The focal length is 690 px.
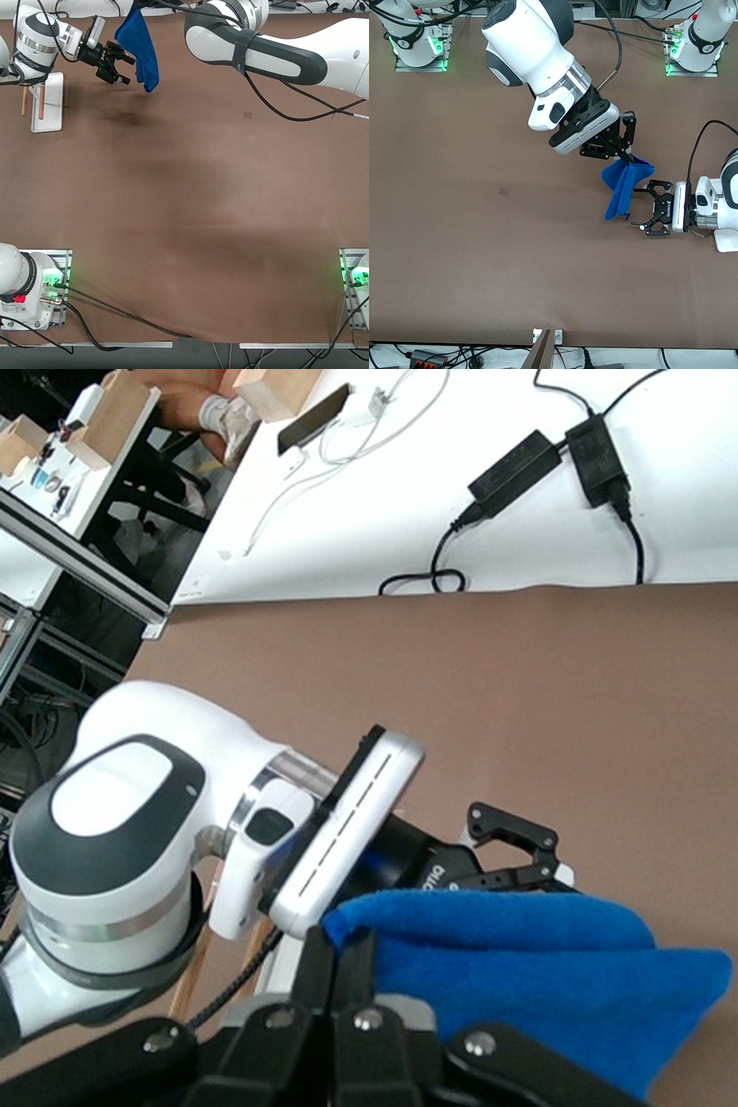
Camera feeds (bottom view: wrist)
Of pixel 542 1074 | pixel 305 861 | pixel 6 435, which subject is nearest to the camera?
pixel 542 1074

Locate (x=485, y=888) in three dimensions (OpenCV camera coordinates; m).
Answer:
(0.055, 0.071, 0.324)

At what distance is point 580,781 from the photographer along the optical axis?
2.025 ft

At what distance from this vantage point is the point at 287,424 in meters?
1.290

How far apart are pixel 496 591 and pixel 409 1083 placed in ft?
2.395

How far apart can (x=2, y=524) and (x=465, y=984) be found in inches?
44.96

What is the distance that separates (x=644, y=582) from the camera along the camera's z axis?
66.4 cm

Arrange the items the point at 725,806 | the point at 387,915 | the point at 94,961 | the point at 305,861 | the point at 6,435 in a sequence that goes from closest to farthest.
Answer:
the point at 387,915, the point at 305,861, the point at 94,961, the point at 725,806, the point at 6,435

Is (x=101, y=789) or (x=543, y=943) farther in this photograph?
(x=101, y=789)

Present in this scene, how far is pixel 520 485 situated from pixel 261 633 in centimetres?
43.6

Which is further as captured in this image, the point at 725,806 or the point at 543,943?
the point at 725,806

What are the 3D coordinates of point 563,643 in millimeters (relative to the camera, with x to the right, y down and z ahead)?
(199, -96, 691)

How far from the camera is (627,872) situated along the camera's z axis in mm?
558

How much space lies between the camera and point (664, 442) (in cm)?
72.1

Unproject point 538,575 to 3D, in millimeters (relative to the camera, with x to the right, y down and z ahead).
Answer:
(189, -181, 751)

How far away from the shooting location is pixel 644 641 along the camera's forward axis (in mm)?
635

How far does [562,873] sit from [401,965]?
21.5cm

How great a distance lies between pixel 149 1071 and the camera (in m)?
0.105

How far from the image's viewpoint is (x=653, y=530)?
68.3 cm

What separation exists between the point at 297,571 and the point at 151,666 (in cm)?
33.4

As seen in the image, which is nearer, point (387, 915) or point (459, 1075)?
point (459, 1075)

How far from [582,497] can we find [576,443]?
0.075 m

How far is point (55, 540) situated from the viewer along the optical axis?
111.8 cm
